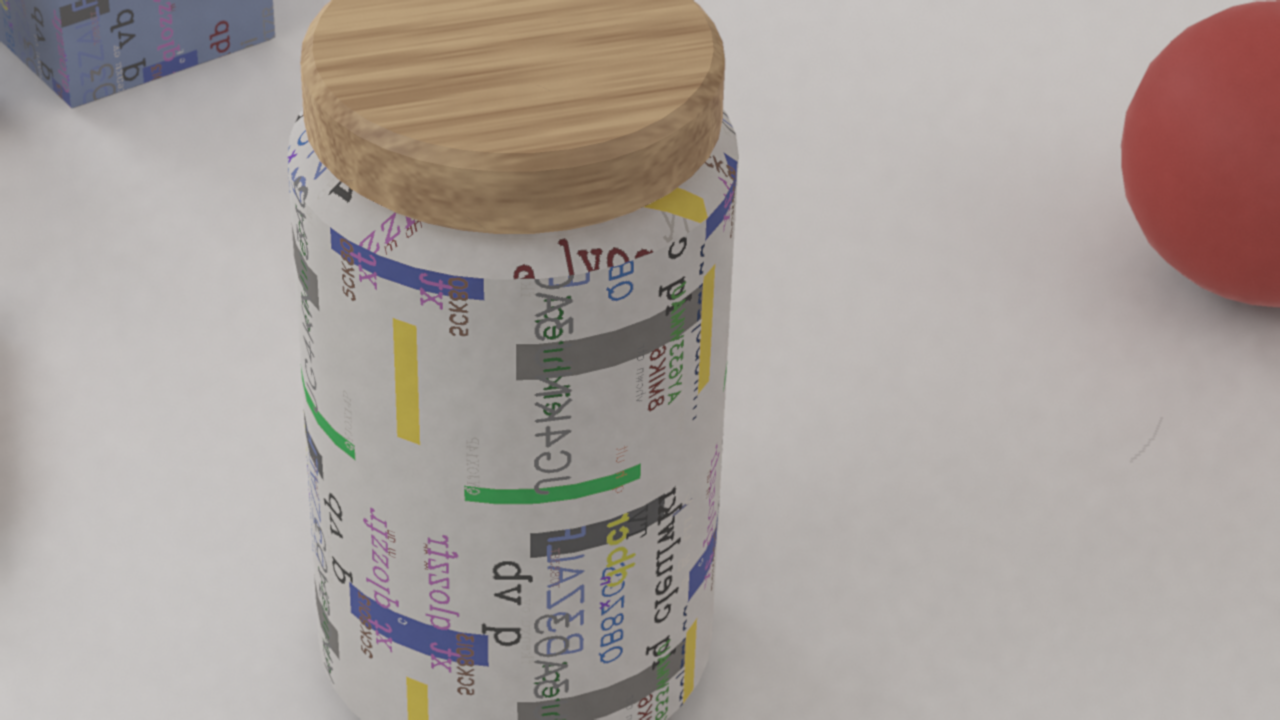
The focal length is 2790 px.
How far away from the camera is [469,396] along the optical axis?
443mm

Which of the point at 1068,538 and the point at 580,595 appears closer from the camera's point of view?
the point at 580,595

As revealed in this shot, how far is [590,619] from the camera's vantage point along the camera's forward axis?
47.7 cm

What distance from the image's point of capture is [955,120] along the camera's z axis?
676 mm

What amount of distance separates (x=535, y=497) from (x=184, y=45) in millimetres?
263

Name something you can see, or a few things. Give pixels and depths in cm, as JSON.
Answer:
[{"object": "jar", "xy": [513, 351], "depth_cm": 43.7}]

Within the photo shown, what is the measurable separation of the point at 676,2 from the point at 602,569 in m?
0.096

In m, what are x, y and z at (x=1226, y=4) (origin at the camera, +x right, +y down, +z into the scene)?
(0.152, -0.092, 0.722)

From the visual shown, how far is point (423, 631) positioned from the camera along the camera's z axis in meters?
0.478

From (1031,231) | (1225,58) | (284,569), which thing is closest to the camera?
(284,569)

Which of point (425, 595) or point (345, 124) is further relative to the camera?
point (425, 595)

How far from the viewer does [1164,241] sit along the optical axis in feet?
1.978

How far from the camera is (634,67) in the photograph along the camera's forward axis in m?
0.440

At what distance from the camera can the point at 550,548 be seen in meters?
0.464

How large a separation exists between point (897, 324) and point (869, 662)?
10.7 centimetres

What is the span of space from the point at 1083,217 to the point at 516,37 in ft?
0.769

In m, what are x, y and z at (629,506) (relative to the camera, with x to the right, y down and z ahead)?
(-0.002, 0.024, 0.465)

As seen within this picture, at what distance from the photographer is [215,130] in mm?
665
